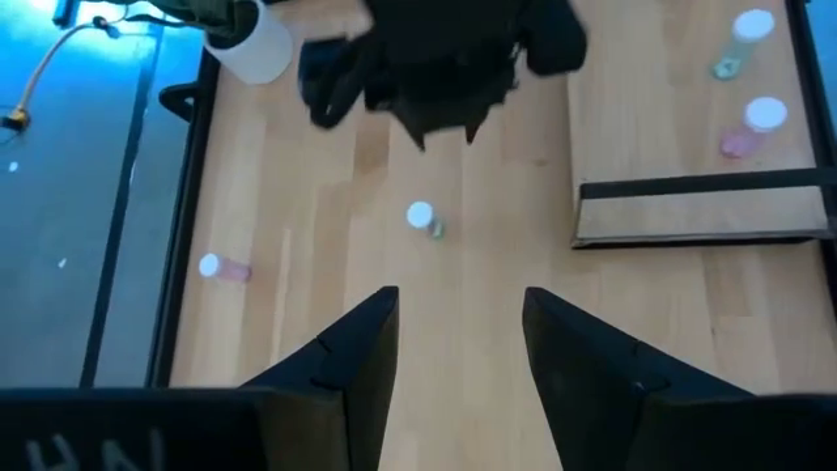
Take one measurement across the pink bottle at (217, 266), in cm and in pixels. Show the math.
True span ≈ 6.2 cm
Edges: (199, 264), (249, 271)
Apparent span = sqrt((249 - 199)^2 + (271 - 264)^2) = 50 px
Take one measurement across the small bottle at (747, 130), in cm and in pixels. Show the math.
True span ≈ 6.2 cm
Edges: (724, 155), (778, 100)
Apparent span = sqrt((778 - 724)^2 + (155 - 100)^2) = 77 px
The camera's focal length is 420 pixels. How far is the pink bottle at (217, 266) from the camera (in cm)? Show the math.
Depth = focal length * true span / apparent span = 420 * 6.2 / 50 = 52.1 cm
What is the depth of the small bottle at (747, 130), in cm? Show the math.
Depth = focal length * true span / apparent span = 420 * 6.2 / 77 = 33.8 cm
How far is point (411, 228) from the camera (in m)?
0.500
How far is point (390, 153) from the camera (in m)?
0.533
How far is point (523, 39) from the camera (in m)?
0.257
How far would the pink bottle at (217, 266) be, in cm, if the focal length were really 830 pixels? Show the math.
Depth = focal length * true span / apparent span = 830 * 6.2 / 50 = 102.9 cm
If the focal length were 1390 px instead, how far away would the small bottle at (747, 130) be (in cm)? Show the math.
Depth = focal length * true span / apparent span = 1390 * 6.2 / 77 = 111.9 cm
